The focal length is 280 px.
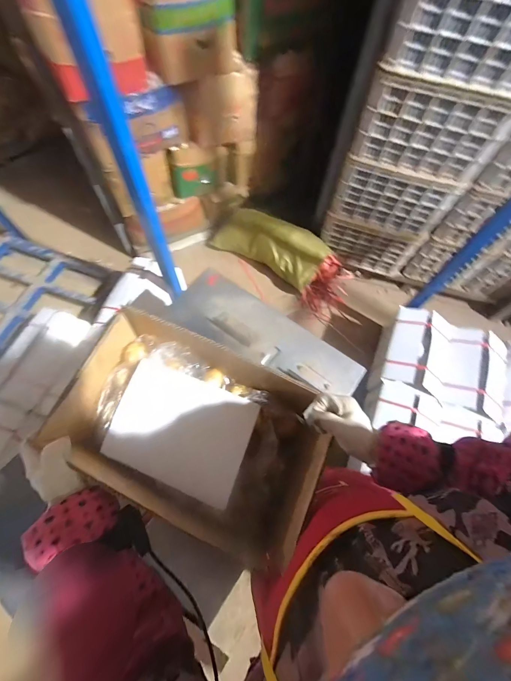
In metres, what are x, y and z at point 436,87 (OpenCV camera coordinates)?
(0.613, -0.857, 0.961)

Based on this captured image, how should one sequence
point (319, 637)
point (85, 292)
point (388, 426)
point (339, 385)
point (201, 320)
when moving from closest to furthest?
1. point (319, 637)
2. point (388, 426)
3. point (339, 385)
4. point (201, 320)
5. point (85, 292)

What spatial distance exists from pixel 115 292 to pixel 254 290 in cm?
81.1

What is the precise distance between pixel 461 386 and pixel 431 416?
272mm

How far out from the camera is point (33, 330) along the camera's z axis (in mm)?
1161

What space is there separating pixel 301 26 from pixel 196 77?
0.49 metres

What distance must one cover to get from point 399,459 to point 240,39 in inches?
60.97

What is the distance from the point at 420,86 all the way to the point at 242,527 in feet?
4.62

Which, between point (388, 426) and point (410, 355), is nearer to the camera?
point (388, 426)

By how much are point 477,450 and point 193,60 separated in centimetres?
148.7

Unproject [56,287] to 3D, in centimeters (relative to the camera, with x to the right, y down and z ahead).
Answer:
(-107.1, -28.5, 152.3)

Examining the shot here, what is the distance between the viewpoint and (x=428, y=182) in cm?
124.7

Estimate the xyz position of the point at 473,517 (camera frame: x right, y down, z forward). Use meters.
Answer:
(0.171, 0.139, 0.222)

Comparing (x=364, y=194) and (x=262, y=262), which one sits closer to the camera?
(x=364, y=194)

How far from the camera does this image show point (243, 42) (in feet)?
3.69

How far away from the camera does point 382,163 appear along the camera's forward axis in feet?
3.96

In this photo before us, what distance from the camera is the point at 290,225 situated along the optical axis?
1.62m

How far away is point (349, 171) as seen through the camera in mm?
1274

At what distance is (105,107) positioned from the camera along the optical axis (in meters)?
0.64

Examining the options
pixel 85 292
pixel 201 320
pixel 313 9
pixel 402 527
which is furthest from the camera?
pixel 85 292

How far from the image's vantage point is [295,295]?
1726 mm

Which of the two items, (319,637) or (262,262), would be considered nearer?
(319,637)

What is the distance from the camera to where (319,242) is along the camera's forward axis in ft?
5.36
